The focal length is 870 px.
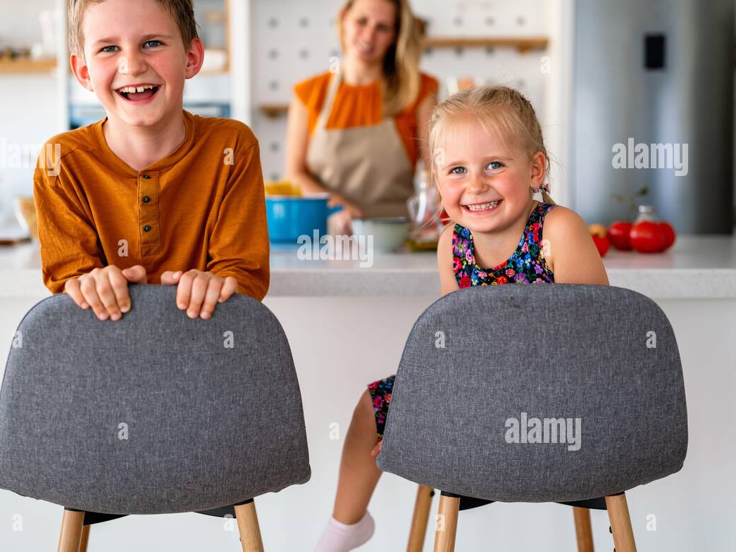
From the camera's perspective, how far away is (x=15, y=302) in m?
1.49

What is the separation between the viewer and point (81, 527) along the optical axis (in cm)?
100

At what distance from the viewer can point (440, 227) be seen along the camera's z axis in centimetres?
190

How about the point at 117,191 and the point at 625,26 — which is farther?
the point at 625,26

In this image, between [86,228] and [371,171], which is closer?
[86,228]

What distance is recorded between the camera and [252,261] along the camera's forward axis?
43.3 inches

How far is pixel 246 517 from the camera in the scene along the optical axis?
3.27 feet

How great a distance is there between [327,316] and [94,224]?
52cm

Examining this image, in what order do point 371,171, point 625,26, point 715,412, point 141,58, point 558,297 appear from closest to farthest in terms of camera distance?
point 558,297 → point 141,58 → point 715,412 → point 371,171 → point 625,26

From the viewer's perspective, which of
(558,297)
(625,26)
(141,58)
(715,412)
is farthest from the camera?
(625,26)

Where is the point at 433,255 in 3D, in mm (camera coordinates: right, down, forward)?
(120, -37, 1599)

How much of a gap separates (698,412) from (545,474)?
73 centimetres

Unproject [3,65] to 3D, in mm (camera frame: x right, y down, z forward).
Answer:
(-1401, -808, 3281)

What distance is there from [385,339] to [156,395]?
2.35ft

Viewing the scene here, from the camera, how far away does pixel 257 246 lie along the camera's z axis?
1.12m

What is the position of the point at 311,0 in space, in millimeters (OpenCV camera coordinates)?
(-220, -1076, 3381)

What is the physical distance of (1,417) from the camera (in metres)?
0.89

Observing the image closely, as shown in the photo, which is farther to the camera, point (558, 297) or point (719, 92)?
point (719, 92)

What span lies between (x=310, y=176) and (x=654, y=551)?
1248mm

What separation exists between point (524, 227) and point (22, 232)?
5.54ft

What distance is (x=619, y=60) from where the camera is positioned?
325 centimetres

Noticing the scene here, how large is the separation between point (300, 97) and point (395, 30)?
327mm

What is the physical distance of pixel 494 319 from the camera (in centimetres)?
88
